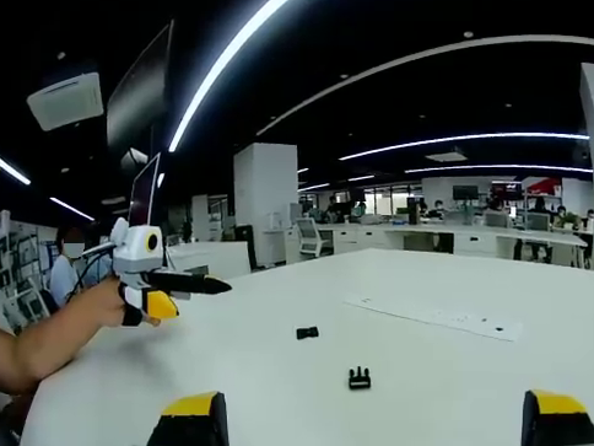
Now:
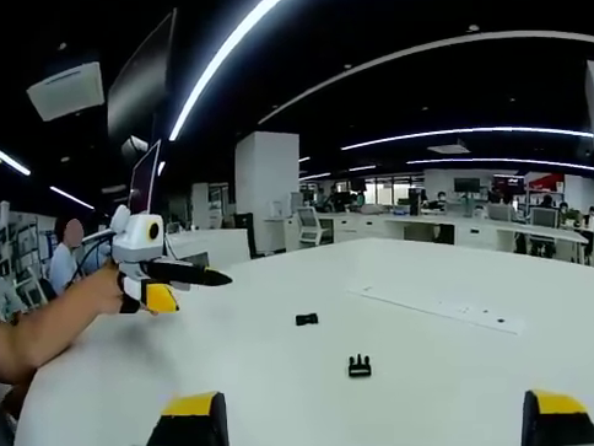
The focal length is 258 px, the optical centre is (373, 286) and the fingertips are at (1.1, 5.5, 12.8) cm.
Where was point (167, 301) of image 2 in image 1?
[168, 307]
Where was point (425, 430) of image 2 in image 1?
[423, 440]
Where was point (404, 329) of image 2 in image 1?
[403, 340]
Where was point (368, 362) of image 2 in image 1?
[368, 374]
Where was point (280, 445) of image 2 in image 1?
out of view
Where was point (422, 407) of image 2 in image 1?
[421, 417]
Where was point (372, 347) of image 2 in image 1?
[372, 358]
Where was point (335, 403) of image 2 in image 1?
[335, 415]
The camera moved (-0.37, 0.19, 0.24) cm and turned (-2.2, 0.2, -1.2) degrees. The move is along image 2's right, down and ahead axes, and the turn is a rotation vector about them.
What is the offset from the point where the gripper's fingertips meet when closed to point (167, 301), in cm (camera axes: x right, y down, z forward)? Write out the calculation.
Same point in image 1: (168, 307)
Lens distortion: too large to triangulate
Depth ~ 21.2 cm
Right of the camera ~ -22.1 cm
Down from the camera ~ 1.7 cm
From the fingertips = (right, down, depth) - fingertips = (-22.1, 1.7, 21.2) - (1.1, 5.5, 12.8) = (-23.2, -3.8, 8.4) cm
Between the fingers? no
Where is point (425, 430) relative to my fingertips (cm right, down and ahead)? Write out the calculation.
Same point in image 1: (423, 440)
Lens distortion: too large to triangulate
Depth ~ 15.6 cm
Right of the camera ~ 3.6 cm
Down from the camera ~ 10.0 cm
From the fingertips = (right, down, depth) - fingertips = (3.6, 10.0, 15.6) - (1.1, 5.5, 12.8) = (2.5, 4.5, 2.8) cm
Between the fingers? no
